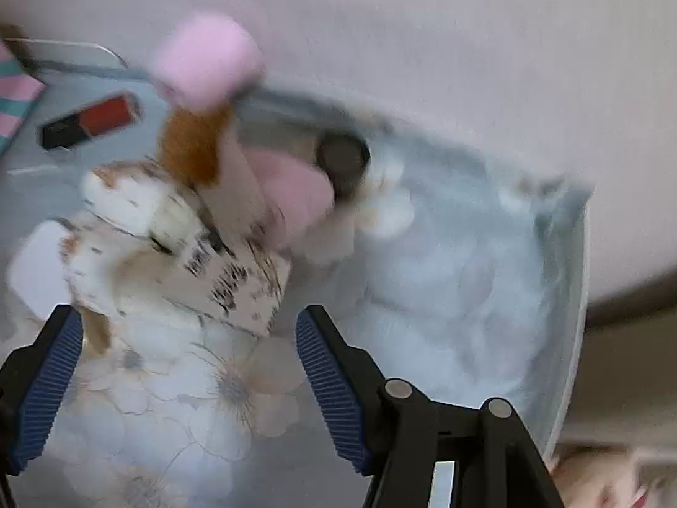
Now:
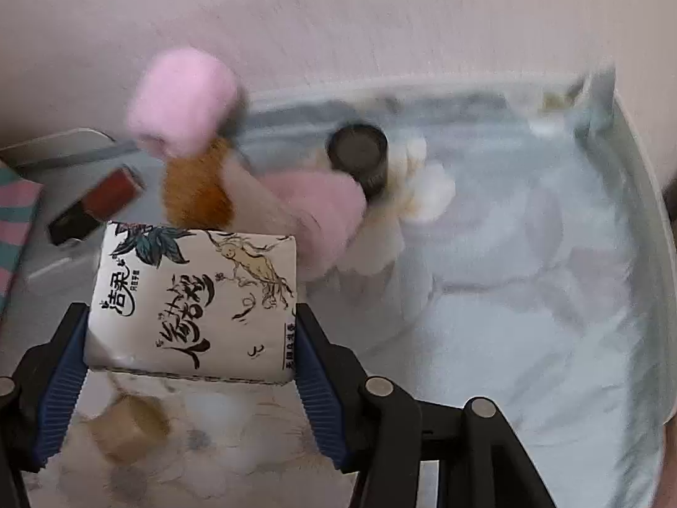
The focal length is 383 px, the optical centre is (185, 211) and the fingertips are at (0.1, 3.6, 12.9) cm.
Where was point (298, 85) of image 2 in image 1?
[311, 79]
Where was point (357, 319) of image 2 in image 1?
[292, 298]
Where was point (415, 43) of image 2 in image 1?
[427, 89]
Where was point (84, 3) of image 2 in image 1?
out of view
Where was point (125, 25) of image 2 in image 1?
out of view
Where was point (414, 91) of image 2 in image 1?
[409, 127]
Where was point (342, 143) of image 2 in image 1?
[331, 147]
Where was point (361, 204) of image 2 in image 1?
[328, 202]
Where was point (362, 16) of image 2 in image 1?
[391, 49]
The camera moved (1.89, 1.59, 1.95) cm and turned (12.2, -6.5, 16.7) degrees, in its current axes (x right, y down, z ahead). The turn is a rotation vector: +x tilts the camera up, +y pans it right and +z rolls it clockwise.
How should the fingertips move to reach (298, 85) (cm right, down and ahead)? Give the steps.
Same point in image 1: (311, 79)
Lens distortion: too large to triangulate
Estimated depth ≈ 22.0 cm
Right of the camera ≈ 7.0 cm
Down from the camera ≈ -7.8 cm
Offset = (right, down, depth) - fingertips = (7.0, -7.8, 22.0) - (0.1, 3.6, 12.9) = (6.9, -11.4, 9.1) cm
Between the fingers? no
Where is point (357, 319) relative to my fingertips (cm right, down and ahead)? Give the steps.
Same point in image 1: (292, 298)
Lens distortion: too large to triangulate
Estimated depth ≈ 17.8 cm
Right of the camera ≈ 8.9 cm
Down from the camera ≈ 5.6 cm
Offset = (right, down, depth) - fingertips = (8.9, 5.6, 17.8) - (0.1, 3.6, 12.9) = (8.8, 2.0, 4.9) cm
Between the fingers? no
